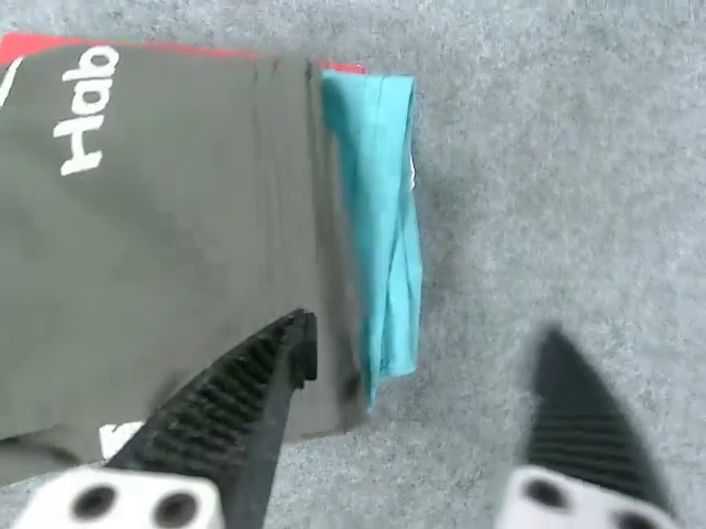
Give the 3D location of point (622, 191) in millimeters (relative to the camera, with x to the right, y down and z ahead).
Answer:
(150, -37, 274)

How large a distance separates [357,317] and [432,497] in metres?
0.140

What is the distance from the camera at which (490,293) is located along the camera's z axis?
0.884ft

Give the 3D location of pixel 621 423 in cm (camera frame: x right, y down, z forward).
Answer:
(4.9, 2.9, 8.9)

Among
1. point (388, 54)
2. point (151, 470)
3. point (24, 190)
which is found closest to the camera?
point (151, 470)

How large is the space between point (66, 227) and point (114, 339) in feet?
0.141

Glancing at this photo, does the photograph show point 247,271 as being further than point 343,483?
No

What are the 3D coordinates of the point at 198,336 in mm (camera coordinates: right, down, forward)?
(-55, 29, 184)

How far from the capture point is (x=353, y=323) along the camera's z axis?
0.188 m

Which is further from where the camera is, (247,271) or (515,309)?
(515,309)

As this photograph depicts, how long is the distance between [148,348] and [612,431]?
0.151 m

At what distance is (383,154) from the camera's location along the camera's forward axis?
0.614ft

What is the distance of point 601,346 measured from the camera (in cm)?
27.8

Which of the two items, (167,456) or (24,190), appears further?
(24,190)

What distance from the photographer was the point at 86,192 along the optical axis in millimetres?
176

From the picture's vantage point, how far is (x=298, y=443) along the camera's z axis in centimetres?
26.1

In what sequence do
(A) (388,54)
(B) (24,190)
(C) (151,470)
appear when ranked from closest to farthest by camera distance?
(C) (151,470) < (B) (24,190) < (A) (388,54)

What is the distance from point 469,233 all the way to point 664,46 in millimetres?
148

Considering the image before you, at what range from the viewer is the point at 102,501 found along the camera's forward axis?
2.92 inches

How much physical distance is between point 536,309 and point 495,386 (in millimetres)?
47

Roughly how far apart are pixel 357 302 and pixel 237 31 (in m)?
0.151

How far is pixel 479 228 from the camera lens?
0.876ft

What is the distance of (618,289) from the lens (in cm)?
27.7
